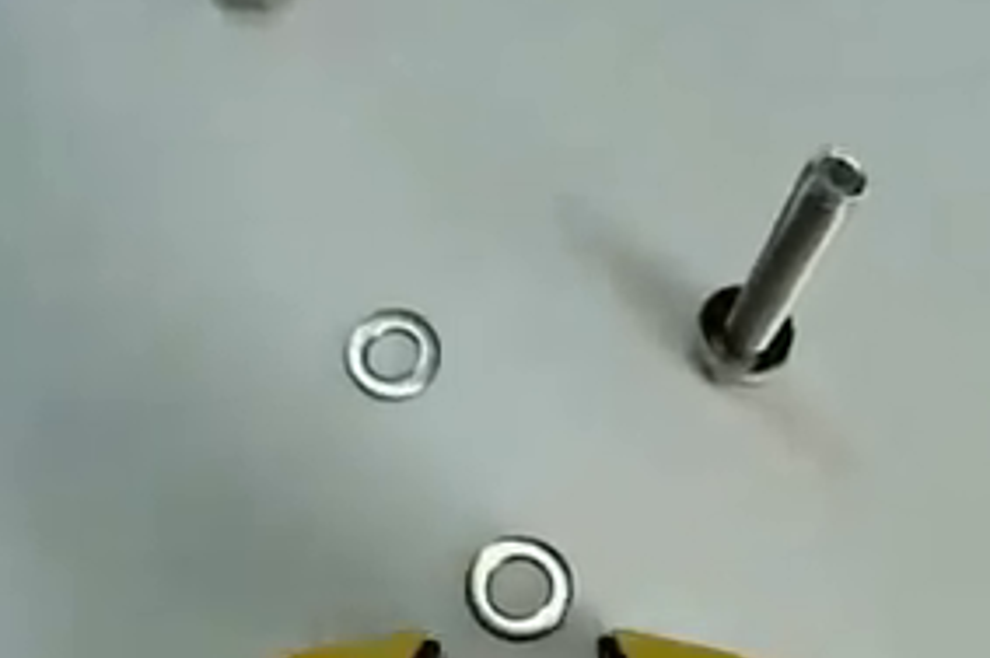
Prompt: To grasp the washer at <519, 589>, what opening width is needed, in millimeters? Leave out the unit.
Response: 20

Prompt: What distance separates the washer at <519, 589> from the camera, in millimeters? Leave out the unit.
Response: 128

